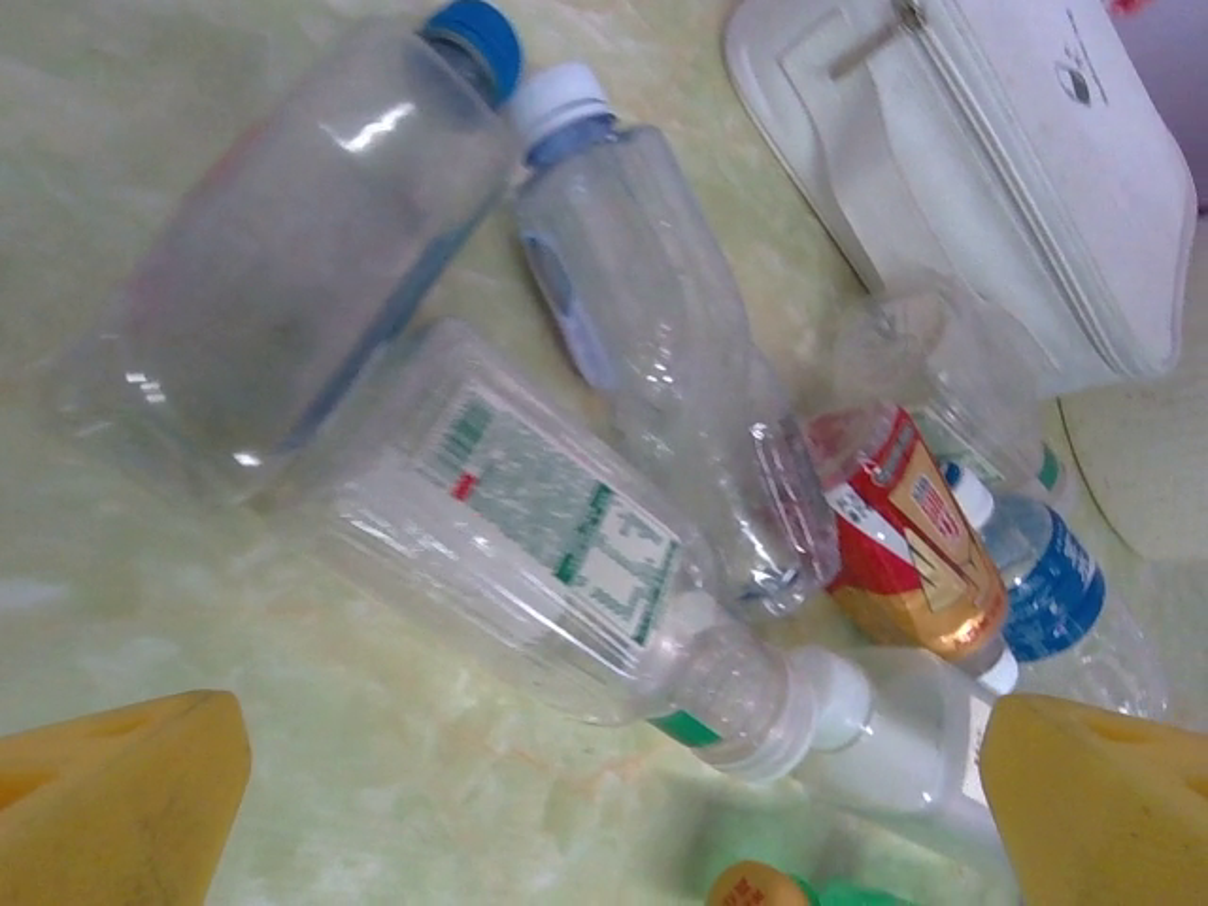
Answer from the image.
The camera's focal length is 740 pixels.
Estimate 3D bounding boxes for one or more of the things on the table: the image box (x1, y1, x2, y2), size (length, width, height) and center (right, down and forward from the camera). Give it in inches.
1. water bottle blue label: [523, 234, 619, 391], [2.1, 0.1, 1.0], [-0.6, -1.7, 9.4] in

